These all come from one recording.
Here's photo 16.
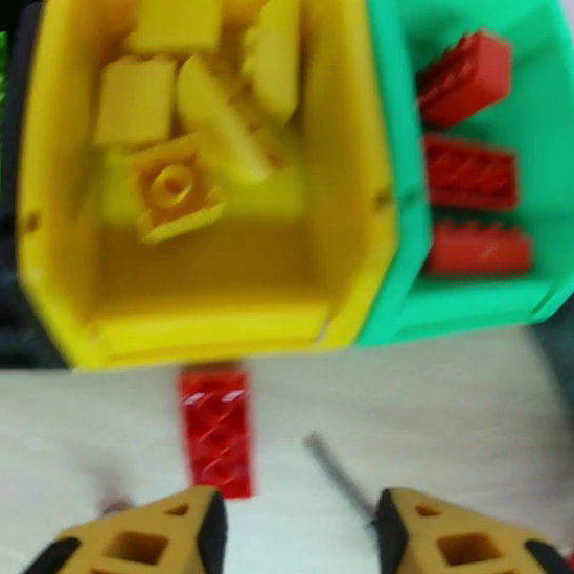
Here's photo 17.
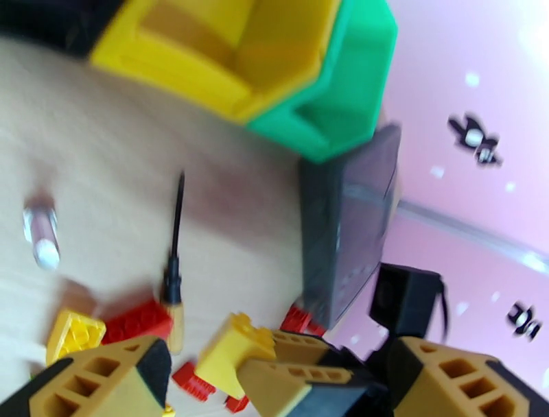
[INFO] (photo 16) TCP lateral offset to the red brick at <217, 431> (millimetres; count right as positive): -38
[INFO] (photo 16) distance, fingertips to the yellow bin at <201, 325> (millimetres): 91
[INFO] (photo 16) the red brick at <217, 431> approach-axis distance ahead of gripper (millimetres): 80
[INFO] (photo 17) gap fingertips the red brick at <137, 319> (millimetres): 160
